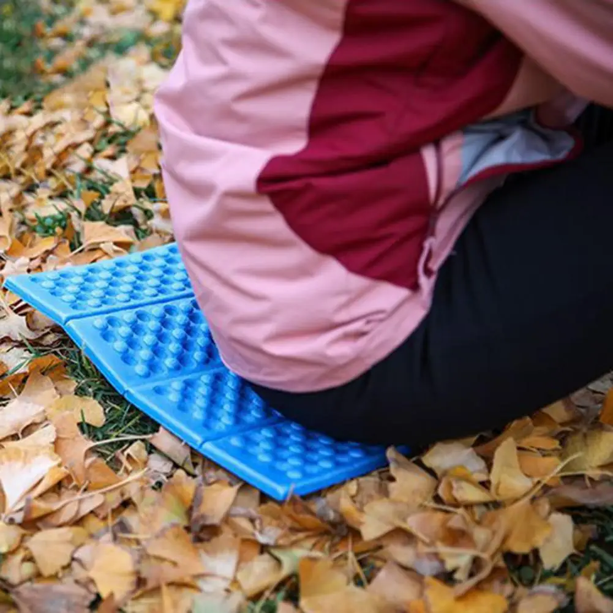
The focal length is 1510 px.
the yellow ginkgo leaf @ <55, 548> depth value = 4 feet
